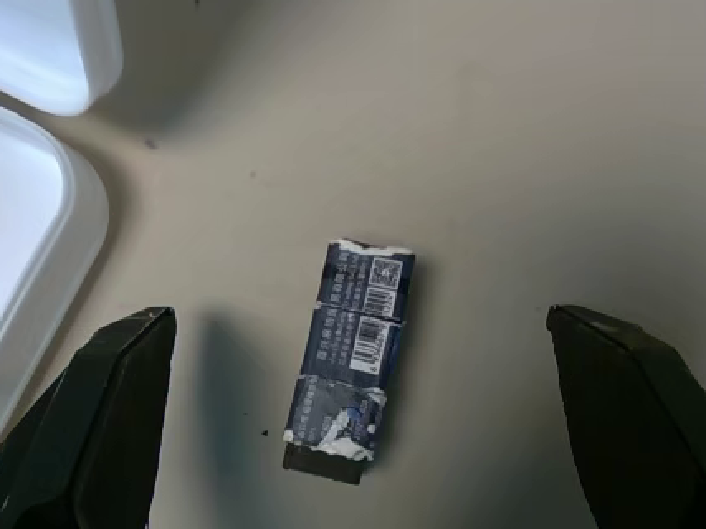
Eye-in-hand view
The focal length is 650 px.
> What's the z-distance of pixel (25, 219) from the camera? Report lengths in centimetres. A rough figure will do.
Roughly 13 centimetres.
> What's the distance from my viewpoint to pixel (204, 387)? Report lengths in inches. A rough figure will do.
Roughly 5 inches.
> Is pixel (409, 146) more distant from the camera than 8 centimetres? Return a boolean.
True
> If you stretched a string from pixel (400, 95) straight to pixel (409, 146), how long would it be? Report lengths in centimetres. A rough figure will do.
Roughly 1 centimetre.
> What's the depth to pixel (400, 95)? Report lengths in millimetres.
Roughly 141 millimetres.
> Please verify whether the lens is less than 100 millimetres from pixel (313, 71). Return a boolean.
False
